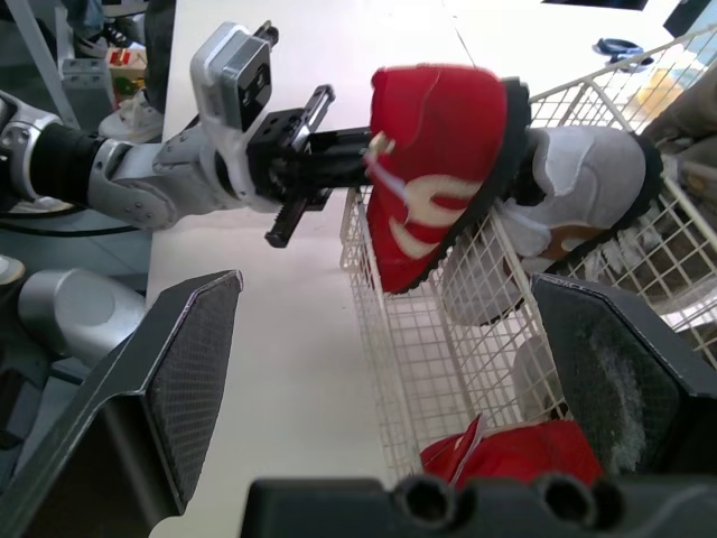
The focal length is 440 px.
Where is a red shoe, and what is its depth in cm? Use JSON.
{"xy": [449, 123], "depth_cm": 18.9}
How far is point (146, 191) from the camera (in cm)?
30.2
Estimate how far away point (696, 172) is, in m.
0.20
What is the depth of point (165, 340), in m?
0.07
